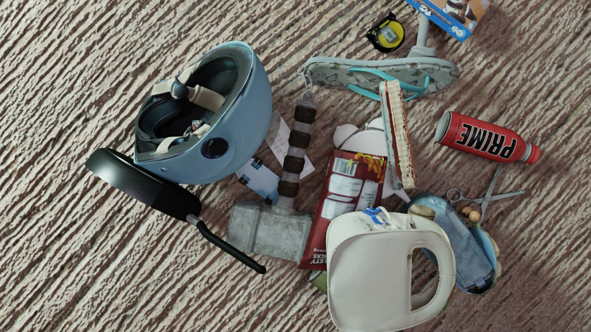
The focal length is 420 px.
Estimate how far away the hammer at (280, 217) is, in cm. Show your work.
Opposite edges: (308, 75), (256, 253)
Actual size parallel to the image plane ≈ 32.5 cm
Size in pixels = sqrt((308 - 256)^2 + (253 - 75)^2) = 185 px
Distance = focal length * actual size / size in pixels = 420 * 32.5 / 185 = 73.8 cm
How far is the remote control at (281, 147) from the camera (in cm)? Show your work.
Opposite edges: (272, 112), (310, 173)
Actual size parallel to the image plane ≈ 13.5 cm
Size in pixels = sqrt((310 - 272)^2 + (173 - 112)^2) = 72 px
Distance = focal length * actual size / size in pixels = 420 * 13.5 / 72 = 78.8 cm
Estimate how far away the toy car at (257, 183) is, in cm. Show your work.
Opposite edges: (239, 168), (276, 201)
Actual size parallel to the image plane ≈ 9.3 cm
Size in pixels = sqrt((276 - 239)^2 + (201 - 168)^2) = 50 px
Distance = focal length * actual size / size in pixels = 420 * 9.3 / 50 = 78.1 cm
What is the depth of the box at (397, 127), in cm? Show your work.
Opposite edges: (387, 80), (404, 189)
Actual size parallel to the image plane ≈ 18.1 cm
Size in pixels = sqrt((404 - 387)^2 + (189 - 80)^2) = 110 px
Distance = focal length * actual size / size in pixels = 420 * 18.1 / 110 = 69.1 cm
